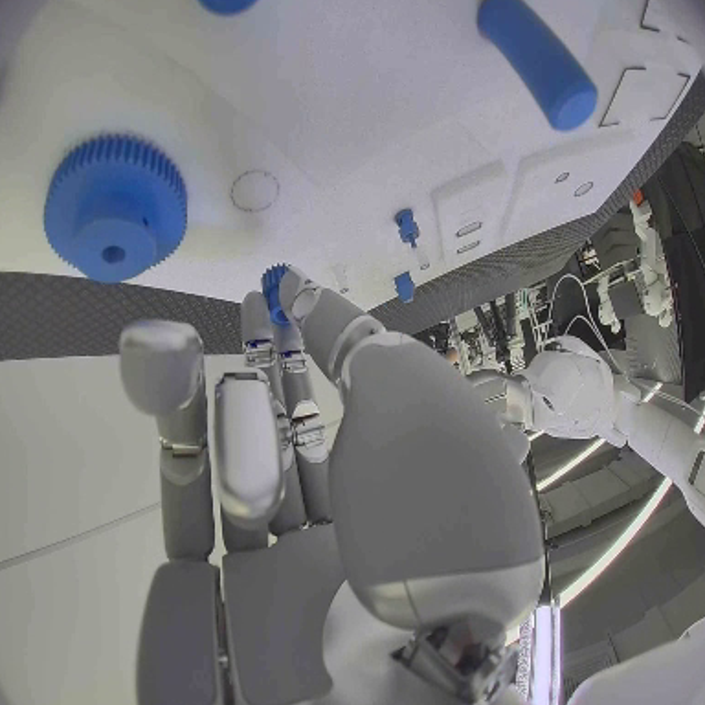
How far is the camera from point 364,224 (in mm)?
165

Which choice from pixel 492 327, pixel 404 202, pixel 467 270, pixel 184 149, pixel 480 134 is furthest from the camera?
pixel 492 327

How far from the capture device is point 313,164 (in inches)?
4.08

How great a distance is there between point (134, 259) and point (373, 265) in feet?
0.62

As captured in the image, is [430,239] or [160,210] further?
[430,239]

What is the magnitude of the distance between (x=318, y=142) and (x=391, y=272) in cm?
17.5

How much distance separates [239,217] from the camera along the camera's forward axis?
0.382ft

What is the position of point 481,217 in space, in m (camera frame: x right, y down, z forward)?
(0.109, -0.093, 0.185)

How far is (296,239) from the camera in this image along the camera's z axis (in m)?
0.15

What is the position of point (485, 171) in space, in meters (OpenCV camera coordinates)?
(0.087, -0.097, 0.136)

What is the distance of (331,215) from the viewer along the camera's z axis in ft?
0.47

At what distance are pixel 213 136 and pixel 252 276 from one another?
10.7 centimetres

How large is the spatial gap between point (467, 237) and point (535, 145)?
99 millimetres

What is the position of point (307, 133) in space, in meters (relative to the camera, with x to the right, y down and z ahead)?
(-0.018, -0.072, 0.087)

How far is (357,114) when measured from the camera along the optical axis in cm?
8.5

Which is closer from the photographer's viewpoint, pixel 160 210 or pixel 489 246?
pixel 160 210

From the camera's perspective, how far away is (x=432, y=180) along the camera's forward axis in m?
0.14

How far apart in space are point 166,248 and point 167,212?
1.7 cm

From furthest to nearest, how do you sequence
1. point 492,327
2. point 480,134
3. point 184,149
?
point 492,327, point 480,134, point 184,149

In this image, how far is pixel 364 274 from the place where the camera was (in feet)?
0.79

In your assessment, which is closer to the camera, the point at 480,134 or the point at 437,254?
the point at 480,134

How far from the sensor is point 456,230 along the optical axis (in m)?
0.20
